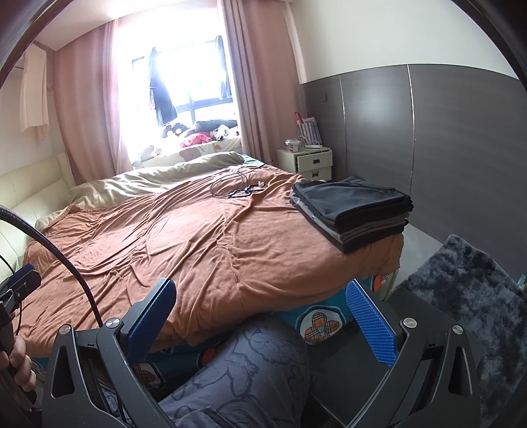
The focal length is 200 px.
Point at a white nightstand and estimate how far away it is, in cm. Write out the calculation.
Pixel: (313, 164)
Endpoints: (278, 165), (332, 163)
Apparent span = sqrt((332 - 278)^2 + (165 - 163)^2) = 54 px
Physical span: about 61.2 cm
Distance = focal length * physical span / apparent span = 200 * 61.2 / 54 = 226.7 cm
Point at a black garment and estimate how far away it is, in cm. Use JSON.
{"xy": [346, 204], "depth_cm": 49.9}
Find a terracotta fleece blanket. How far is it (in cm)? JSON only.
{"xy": [238, 257], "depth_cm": 52.7}
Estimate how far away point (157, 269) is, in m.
0.51
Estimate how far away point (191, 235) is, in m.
0.67
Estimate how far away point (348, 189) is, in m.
0.58
